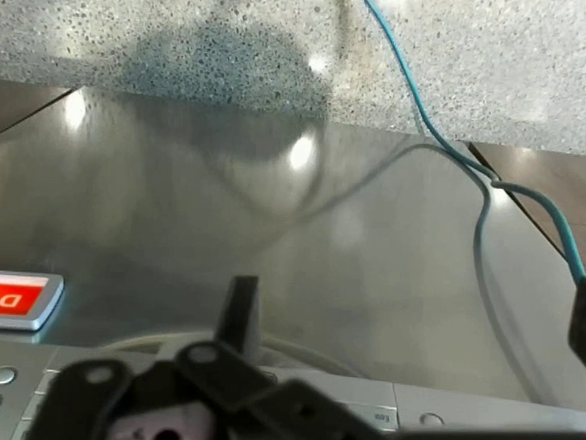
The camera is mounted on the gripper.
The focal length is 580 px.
From the viewpoint of this shot, is the spot at <146, 9> under 400 mm away? Return a boolean.
False
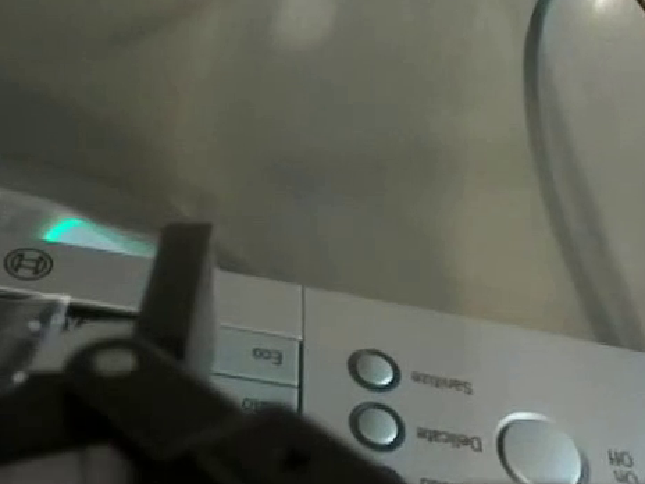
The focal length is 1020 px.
From the viewpoint of this shot, is the spot at <163, 13> under 300 mm away? Return a boolean.
False
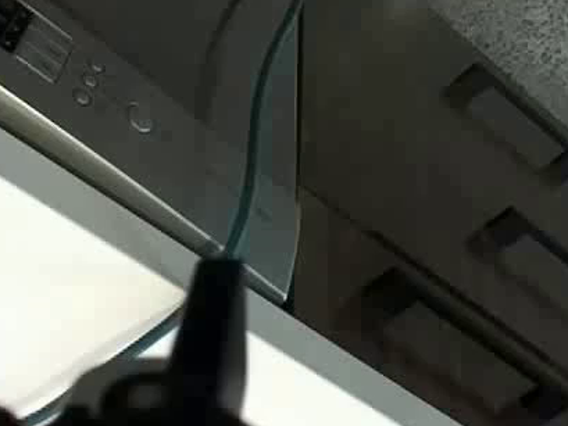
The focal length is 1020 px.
From the viewpoint of this shot, is the spot at <274, 231> under 300 mm away? Return a boolean.
False
